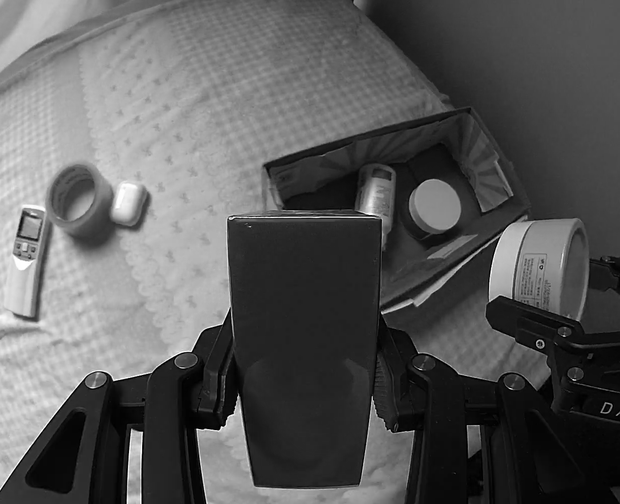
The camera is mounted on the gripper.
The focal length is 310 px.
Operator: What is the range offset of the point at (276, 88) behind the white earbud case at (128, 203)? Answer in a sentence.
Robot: With the white earbud case at (128, 203) set to zero depth, the point at (276, 88) sits at 87 mm.
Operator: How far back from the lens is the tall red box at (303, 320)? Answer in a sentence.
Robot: The camera is separated from the tall red box at (303, 320) by 84 mm.
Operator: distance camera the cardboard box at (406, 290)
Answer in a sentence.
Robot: Looking through the camera, the cardboard box at (406, 290) is about 294 mm away.
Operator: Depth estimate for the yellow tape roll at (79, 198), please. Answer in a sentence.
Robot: Seen from the camera, the yellow tape roll at (79, 198) lies at a depth of 344 mm.
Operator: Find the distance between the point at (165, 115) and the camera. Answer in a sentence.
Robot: The point at (165, 115) appears at a camera distance of 389 mm.
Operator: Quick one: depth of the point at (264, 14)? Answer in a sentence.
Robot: The distance from the camera to the point at (264, 14) is 466 mm.
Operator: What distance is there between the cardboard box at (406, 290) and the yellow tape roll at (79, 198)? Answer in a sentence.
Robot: Taking depth into account, the cardboard box at (406, 290) and the yellow tape roll at (79, 198) are 433 mm apart.
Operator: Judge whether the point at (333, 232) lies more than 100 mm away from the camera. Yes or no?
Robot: No
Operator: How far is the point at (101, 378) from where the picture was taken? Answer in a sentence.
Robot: In camera coordinates, the point at (101, 378) has a depth of 65 mm.
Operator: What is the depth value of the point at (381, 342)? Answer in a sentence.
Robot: In this image, the depth of the point at (381, 342) is roughly 91 mm.
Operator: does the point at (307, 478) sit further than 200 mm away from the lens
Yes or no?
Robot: No
